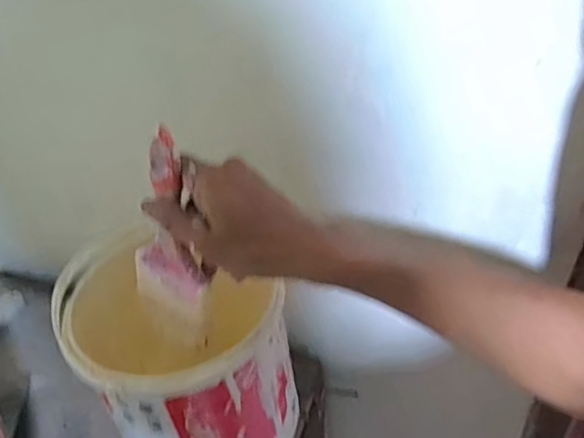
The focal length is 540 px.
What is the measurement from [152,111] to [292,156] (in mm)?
150

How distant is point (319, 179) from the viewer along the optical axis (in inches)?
18.79

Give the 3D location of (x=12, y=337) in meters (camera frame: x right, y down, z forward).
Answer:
(-0.337, 0.143, 0.653)

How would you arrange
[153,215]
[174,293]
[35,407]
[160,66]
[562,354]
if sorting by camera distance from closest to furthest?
[562,354] < [153,215] < [174,293] < [160,66] < [35,407]

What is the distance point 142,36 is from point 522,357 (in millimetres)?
404

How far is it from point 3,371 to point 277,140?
40.4 cm

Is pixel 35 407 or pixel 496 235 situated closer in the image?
pixel 496 235

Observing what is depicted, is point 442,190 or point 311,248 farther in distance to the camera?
point 442,190

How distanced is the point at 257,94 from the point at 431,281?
23.2cm

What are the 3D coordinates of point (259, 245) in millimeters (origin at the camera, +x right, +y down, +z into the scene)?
(-21, 17, 350)

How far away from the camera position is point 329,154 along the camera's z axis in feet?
1.52

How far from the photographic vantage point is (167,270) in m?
0.43

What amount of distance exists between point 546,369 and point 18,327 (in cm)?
59.2

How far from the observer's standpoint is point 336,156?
1.514 feet

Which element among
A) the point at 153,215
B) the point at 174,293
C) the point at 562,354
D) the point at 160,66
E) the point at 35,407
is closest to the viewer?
the point at 562,354

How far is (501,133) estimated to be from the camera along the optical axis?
0.41 m

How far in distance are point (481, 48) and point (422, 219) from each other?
0.489 feet

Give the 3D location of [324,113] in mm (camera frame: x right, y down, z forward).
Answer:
(27, -88, 449)

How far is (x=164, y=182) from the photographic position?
38.4 cm

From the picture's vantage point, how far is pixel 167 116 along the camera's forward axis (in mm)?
521

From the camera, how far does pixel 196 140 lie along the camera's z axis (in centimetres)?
52.2

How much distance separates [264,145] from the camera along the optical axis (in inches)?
19.38

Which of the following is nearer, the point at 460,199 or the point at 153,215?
the point at 153,215
